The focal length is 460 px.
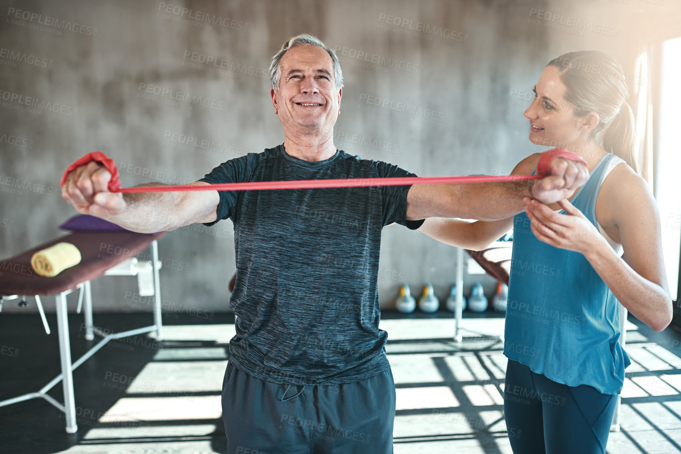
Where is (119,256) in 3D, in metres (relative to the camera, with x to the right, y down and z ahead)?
(-1.27, 0.17, 2.63)

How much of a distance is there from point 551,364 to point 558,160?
58 centimetres

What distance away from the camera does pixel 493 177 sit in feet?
3.38

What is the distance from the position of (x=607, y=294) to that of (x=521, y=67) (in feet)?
10.8

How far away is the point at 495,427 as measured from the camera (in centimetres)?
238

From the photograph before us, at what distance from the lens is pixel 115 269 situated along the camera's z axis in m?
3.21

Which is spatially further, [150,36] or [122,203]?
[150,36]

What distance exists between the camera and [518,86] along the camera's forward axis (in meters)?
3.98

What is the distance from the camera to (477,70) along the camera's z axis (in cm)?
394

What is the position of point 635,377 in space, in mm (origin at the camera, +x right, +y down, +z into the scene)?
(1828, 937, 2848)

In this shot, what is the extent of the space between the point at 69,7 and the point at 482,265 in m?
3.69

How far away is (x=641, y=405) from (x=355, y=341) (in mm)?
2300

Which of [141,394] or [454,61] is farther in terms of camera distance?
[454,61]

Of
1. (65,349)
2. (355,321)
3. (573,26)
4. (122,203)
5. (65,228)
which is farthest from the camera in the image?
(573,26)

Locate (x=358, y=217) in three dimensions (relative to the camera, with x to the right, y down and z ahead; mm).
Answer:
(42, -23, 1096)

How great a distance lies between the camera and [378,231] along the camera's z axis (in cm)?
113

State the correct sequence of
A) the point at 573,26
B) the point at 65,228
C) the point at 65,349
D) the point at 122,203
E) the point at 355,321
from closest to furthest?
the point at 122,203 < the point at 355,321 < the point at 65,349 < the point at 65,228 < the point at 573,26

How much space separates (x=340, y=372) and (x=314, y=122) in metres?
0.61

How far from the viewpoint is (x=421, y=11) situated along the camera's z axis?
3.84 meters

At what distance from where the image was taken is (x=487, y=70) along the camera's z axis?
12.9 ft

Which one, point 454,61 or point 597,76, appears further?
point 454,61

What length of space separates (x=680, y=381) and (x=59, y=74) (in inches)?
194

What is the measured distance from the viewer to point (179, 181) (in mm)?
3865
